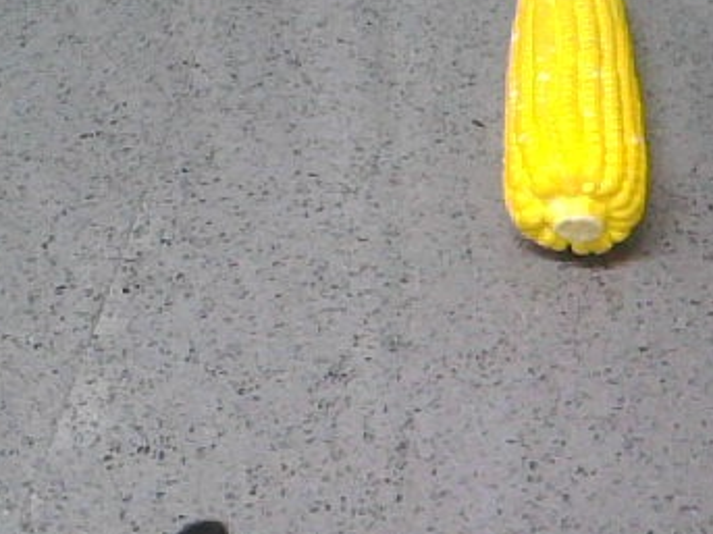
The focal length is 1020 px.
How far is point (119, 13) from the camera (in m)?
0.452
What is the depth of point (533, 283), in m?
0.366
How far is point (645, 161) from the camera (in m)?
0.362
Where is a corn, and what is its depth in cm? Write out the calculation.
Location: (574, 123)
Endpoints: (506, 89), (639, 89)
Apparent size = 639 − 506 = 133 px
Actual size ≈ 4.9 cm
Depth = focal length × actual size / apparent size = 1020 × 4.9 / 133 = 37.6 cm
